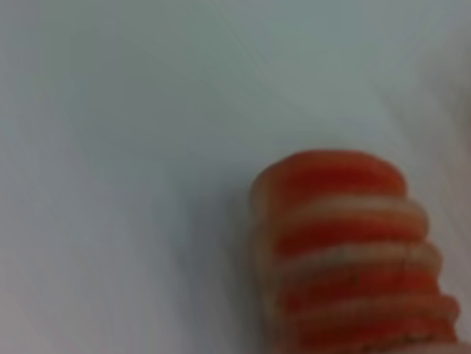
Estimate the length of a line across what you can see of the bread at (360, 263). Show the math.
True span ≈ 5.7 cm
Edge pixels: (254, 263), (440, 263)
Span in pixels = 440 − 254 = 186 px
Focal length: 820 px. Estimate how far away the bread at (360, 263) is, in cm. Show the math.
Distance from the camera = focal length × true span ÷ span in pixels = 820 × 5.7 ÷ 186 = 25.1 cm
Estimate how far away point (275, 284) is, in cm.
25.0
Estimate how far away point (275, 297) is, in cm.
25.0
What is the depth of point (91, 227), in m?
0.27
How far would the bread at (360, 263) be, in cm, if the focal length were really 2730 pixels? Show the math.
Distance from the camera = focal length × true span ÷ span in pixels = 2730 × 5.7 ÷ 186 = 83.7 cm
